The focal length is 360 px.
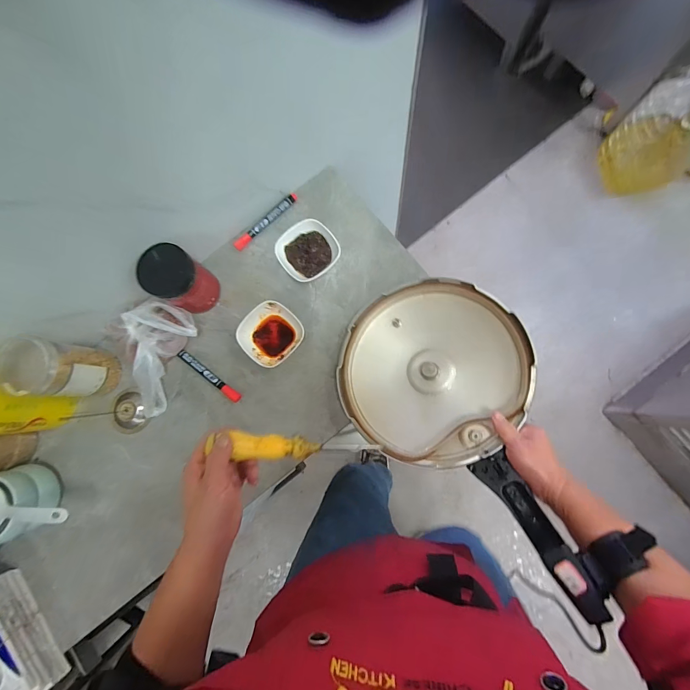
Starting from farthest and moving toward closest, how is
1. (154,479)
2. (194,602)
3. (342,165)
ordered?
1. (342,165)
2. (154,479)
3. (194,602)

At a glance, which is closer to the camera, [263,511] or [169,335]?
[169,335]

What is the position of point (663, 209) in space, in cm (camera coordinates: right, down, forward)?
(125.7, -53.5, 141.0)

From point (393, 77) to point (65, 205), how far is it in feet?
2.083

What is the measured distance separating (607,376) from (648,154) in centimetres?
77.4

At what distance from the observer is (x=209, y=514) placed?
0.363 metres

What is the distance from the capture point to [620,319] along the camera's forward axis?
1314mm

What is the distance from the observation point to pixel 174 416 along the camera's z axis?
621mm

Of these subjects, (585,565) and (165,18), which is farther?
(165,18)

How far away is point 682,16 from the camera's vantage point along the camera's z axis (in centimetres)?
109.6

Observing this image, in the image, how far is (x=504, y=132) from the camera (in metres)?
1.687

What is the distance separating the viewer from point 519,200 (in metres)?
1.410

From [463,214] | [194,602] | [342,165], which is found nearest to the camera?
[194,602]

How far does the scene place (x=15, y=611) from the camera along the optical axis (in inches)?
22.21

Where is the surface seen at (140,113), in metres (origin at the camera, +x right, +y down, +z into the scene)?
(-0.295, -0.335, 0.516)

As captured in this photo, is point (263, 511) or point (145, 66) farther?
point (263, 511)

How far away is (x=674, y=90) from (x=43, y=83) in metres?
1.586

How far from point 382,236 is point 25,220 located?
52.2cm

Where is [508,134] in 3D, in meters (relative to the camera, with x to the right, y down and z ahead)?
(0.774, -0.991, 1.684)

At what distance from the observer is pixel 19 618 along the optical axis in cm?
56.4

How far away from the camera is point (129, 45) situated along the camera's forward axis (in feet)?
1.547

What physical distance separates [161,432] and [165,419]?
0.86 inches

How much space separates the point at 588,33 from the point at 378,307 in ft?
4.906
